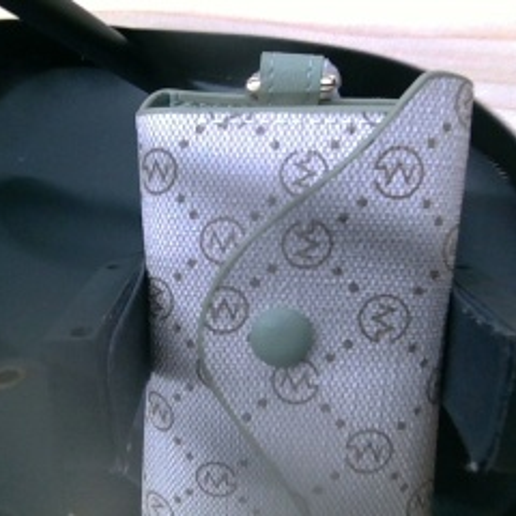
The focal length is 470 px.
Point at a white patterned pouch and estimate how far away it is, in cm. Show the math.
Pixel: (302, 181)
Endpoints: (151, 284), (450, 284)
Span in the image = 450 − 151 = 299 px
True span ≈ 5.2 cm
Distance from the camera = focal length × true span / span in the image = 470 × 5.2 / 299 = 8.2 cm
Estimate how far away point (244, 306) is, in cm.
8.0
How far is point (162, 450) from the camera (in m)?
0.089
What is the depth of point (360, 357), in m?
0.080
